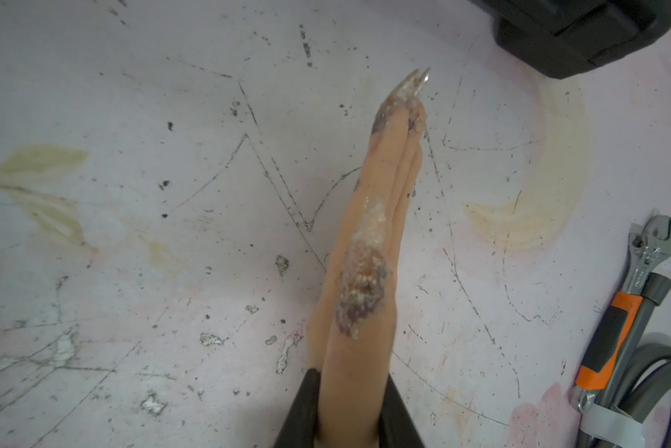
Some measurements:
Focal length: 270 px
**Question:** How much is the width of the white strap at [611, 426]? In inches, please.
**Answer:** 1.1

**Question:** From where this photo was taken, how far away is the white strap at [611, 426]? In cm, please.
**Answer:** 24.5

